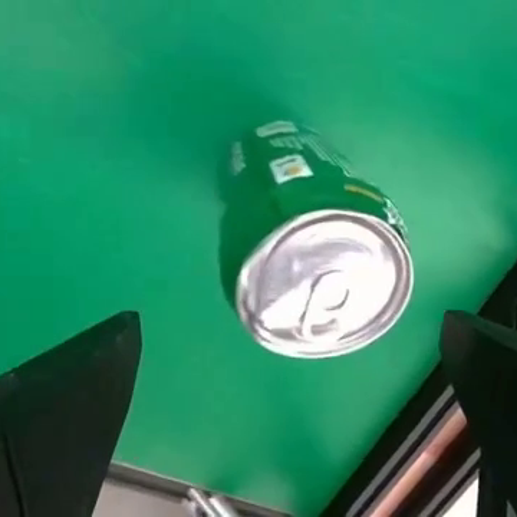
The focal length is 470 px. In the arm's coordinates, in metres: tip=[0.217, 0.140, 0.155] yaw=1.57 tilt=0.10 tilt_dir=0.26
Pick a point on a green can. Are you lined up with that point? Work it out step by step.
Green can: pixel (313, 257)
Spot straight below the gripper: (288, 262)
Offset right in the picture ≈ 0.008 m
Offset up in the picture ≈ 0.001 m
Picture right, in the arm's axes = (cos(yaw), sin(yaw)) = (cos(1.57), sin(1.57)) = (0.001, 1.000)
Picture up, in the arm's axes = (-sin(yaw), cos(yaw)) = (-1.000, 0.001)
Move = offset right × picture right + offset up × picture up = 0.008 × (0.001, 1.000) + 0.001 × (-1.000, 0.001) = (-0.001, 0.008) m
New position = tip + move = (0.217, 0.140) + (-0.001, 0.008) = (0.216, 0.148) m
Length of the move = √((-0.001)² + 0.008²) = 0.008 m
Lined up (within 0.02 m)? 0.008 < 0.02, so yes
